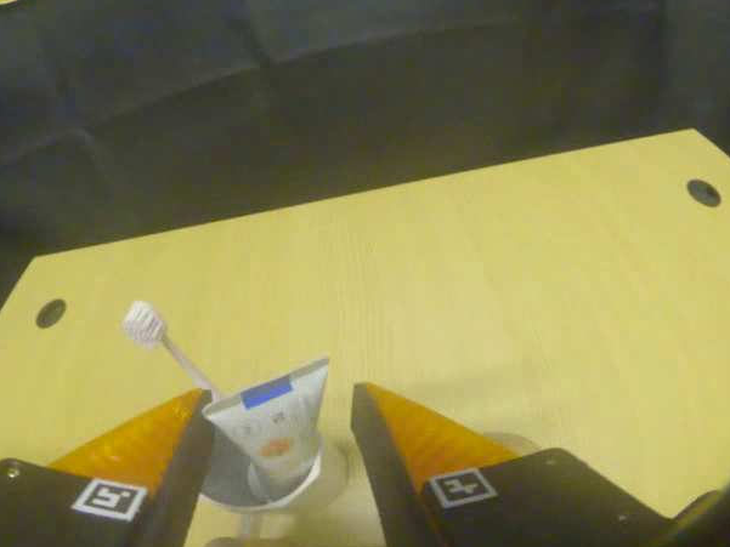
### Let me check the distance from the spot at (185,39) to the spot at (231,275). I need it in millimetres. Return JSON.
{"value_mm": 316}

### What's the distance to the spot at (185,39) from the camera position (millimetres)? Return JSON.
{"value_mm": 350}

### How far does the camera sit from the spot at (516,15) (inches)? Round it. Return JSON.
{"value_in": 14}

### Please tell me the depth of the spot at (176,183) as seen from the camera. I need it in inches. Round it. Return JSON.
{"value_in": 20}

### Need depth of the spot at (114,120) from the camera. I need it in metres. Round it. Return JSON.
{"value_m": 0.41}

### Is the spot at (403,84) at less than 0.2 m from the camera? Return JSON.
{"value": false}

